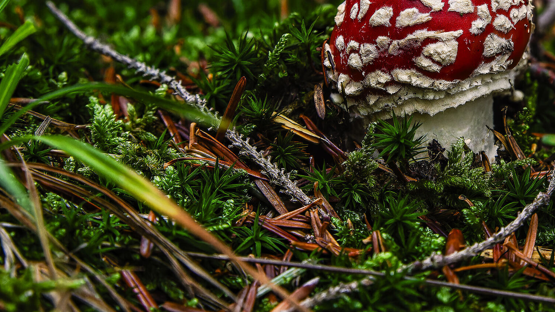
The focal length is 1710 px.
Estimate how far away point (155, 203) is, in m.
0.355
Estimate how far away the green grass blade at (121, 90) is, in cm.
45.2
